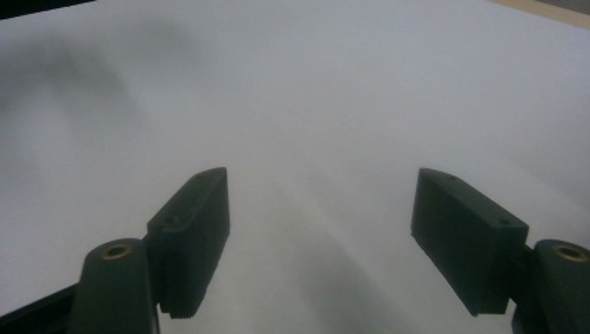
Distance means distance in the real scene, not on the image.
The distance of the spot at (475, 39) from the spot at (267, 223) is about 26 cm.
Out of the spot at (267, 223) and the spot at (402, 88), the one further from the camera is the spot at (402, 88).
How much farther the spot at (299, 127) is than the spot at (25, 297) from the camera: 7 cm.
Along the camera's viewing axis, the spot at (475, 39) is 27 cm out.
The spot at (25, 297) and the spot at (402, 88) sit about 25 cm from each other.
